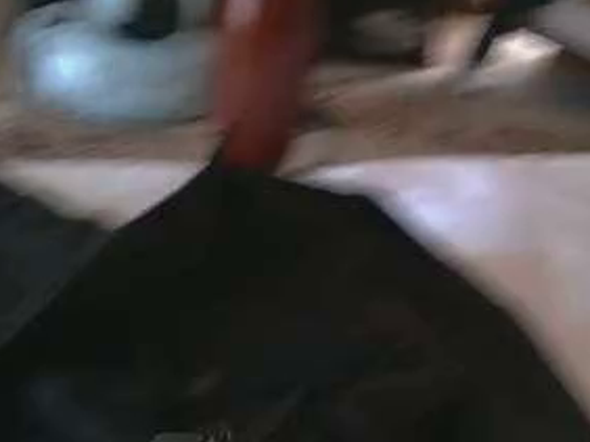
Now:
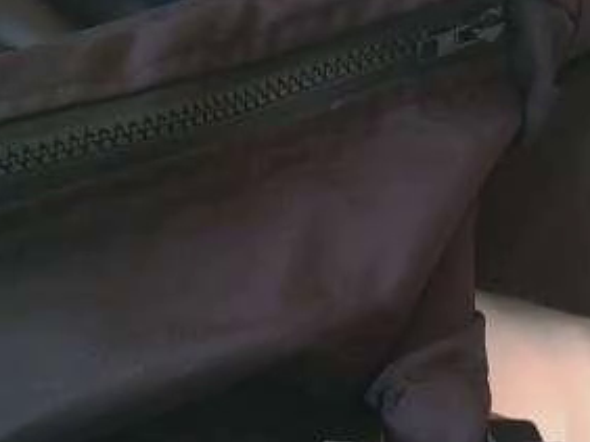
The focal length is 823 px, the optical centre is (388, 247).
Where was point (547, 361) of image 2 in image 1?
out of view
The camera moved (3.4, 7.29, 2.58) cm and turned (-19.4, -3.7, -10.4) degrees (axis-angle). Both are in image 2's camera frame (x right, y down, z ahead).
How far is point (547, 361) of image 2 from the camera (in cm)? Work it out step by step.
In image 1: out of view, so can't triangulate
Depth ~ 26.9 cm
